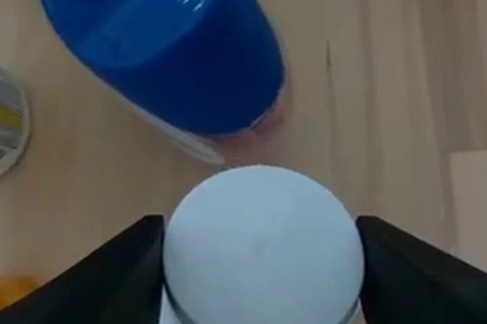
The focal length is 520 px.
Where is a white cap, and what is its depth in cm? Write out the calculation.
Pixel: (261, 251)
Edge pixels: (164, 272), (360, 247)
Size in pixels = sqrt((360 - 164)^2 + (272 - 247)^2) = 198 px
True size ≈ 3.7 cm
Depth = focal length * true size / size in pixels = 520 * 3.7 / 198 = 9.7 cm
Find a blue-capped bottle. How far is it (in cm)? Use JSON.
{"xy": [151, 8], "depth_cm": 10.5}
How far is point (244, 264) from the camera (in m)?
0.095
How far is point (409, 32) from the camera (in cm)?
23.7
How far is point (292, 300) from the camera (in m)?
0.093
